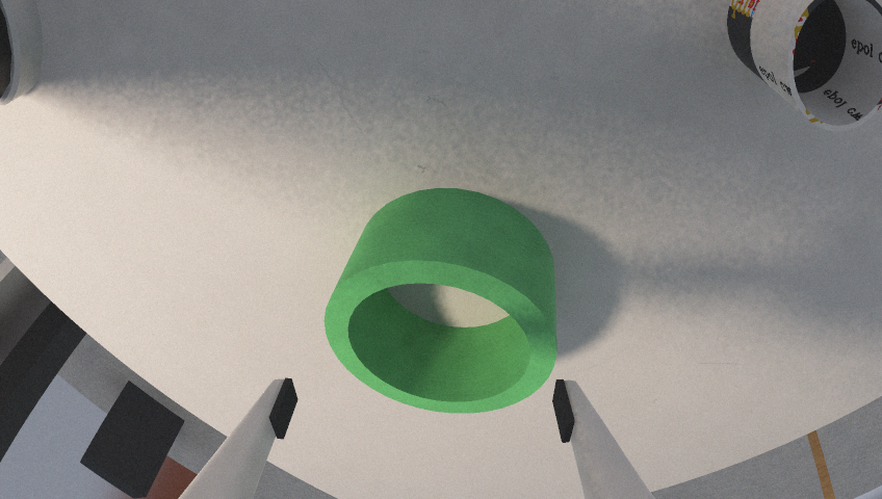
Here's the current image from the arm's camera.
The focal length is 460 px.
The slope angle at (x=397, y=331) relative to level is 90°.
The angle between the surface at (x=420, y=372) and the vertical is 0°.
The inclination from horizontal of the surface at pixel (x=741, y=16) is 88°.
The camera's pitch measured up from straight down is 40°.
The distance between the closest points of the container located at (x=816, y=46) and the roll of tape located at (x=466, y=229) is 11 cm.
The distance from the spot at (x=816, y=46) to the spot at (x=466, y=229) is 15 cm.
